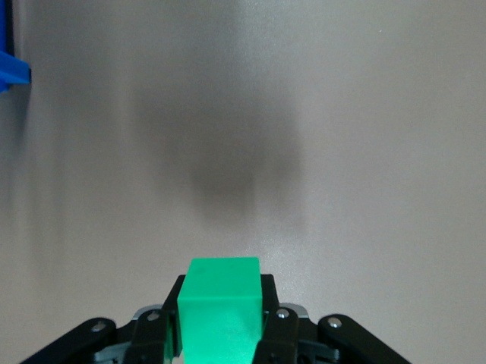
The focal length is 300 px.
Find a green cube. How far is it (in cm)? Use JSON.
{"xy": [220, 296], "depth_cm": 11.9}
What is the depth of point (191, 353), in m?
0.120
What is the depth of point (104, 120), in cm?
25.2
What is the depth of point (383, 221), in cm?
24.4
